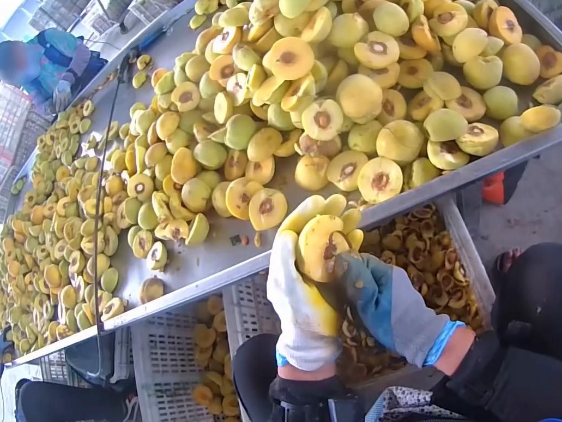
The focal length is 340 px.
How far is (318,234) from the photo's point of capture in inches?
12.82

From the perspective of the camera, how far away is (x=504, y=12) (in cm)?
37.4

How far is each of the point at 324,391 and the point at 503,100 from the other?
443 mm

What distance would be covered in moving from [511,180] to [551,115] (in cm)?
39.8

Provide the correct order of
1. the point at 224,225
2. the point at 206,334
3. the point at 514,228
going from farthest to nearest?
1. the point at 206,334
2. the point at 514,228
3. the point at 224,225

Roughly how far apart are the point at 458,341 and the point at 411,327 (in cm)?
4.7

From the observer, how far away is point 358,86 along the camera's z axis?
43.5 centimetres

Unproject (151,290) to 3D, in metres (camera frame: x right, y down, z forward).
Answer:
(-0.250, 0.145, 0.592)

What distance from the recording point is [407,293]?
30.5cm

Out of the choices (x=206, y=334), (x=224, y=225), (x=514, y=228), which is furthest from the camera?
(x=206, y=334)

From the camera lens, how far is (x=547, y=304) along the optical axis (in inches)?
9.40

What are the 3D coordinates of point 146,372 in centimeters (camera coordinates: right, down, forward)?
(-37.4, 41.6, 76.8)

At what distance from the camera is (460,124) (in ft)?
1.248

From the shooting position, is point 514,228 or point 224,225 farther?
point 514,228

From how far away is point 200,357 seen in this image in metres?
0.919

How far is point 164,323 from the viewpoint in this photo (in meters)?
0.904

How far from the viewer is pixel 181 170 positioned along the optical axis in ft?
1.946

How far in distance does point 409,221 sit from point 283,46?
0.454m

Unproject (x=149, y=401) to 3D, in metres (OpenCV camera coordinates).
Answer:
(-0.367, 0.483, 0.731)

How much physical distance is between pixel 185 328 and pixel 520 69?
1046 millimetres

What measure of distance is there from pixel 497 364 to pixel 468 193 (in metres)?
0.352
